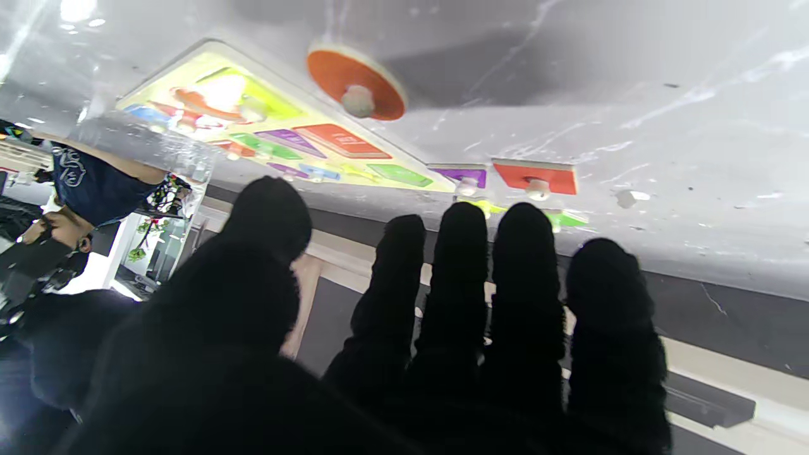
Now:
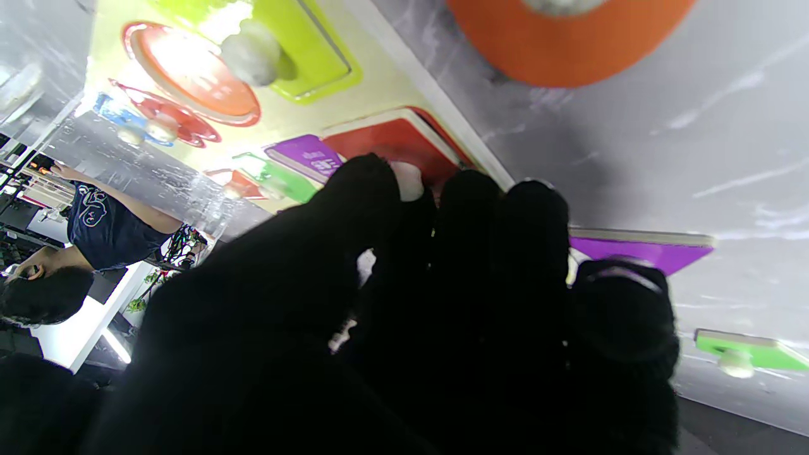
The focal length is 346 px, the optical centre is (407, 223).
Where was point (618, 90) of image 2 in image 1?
[403, 120]
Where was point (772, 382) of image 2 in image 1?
[590, 237]
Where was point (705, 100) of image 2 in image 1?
[432, 124]
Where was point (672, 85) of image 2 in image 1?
[418, 120]
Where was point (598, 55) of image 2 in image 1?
[386, 114]
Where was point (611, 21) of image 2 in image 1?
[382, 107]
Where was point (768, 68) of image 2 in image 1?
[440, 117]
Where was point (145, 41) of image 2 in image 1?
[179, 91]
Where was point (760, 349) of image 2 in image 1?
[556, 217]
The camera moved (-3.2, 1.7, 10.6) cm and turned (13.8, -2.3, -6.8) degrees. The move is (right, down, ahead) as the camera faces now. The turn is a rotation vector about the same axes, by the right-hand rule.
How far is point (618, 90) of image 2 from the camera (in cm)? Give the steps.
Same point in image 1: (403, 120)
Lens distortion: small
Without the rotation = (403, 120) rotated by (-13.8, 2.3, 6.8) degrees = (424, 207)
Parallax in x = 424 - 618 = -194 px
Pixels from centre = 424 - 407 = 17 px
Depth = (focal length * move right - pixels from centre * move ahead) / parallax = (346 * (-3.2) - 17 * 10.6) / (-194) = (-1107.2 - 180.2) / (-194) = -1287.4 / (-194) = 6.6 cm
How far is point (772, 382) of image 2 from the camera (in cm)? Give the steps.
Same point in image 1: (590, 237)
Lens distortion: too large to triangulate
Estimated depth: about 19.0 cm
